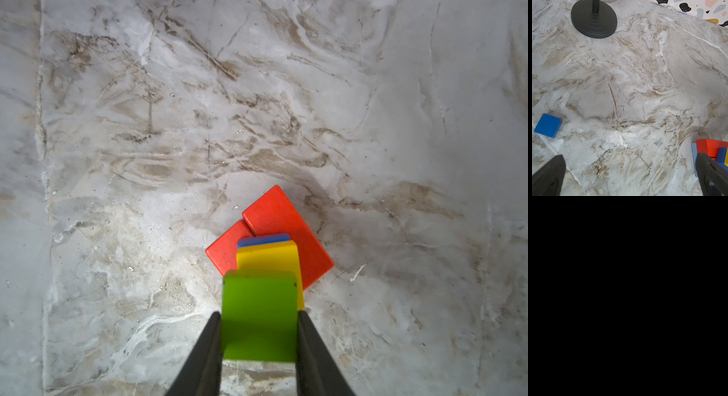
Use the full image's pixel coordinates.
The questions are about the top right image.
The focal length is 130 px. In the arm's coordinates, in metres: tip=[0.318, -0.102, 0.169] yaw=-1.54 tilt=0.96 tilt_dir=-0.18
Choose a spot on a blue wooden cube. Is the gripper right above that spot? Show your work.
Blue wooden cube: pixel (548, 125)
Spot straight below the gripper: (604, 160)
Offset right in the picture ≈ -0.097 m
Offset up in the picture ≈ 0.050 m
Picture right, in the arm's axes = (cos(yaw), sin(yaw)) = (cos(-1.54), sin(-1.54)) = (0.031, -1.000)
Picture up, in the arm's axes = (-sin(yaw), cos(yaw)) = (1.000, 0.031)
Move = offset right × picture right + offset up × picture up = -0.097 × (0.031, -1.000) + 0.050 × (1.000, 0.031) = (0.047, 0.099) m
Goal = tip + move = (0.318, -0.102) + (0.047, 0.099) = (0.365, -0.003) m
Distance to move = √(0.047² + 0.099²) = 0.110 m
Lined up (within 0.02 m)? 0.110 ≥ 0.02, so no
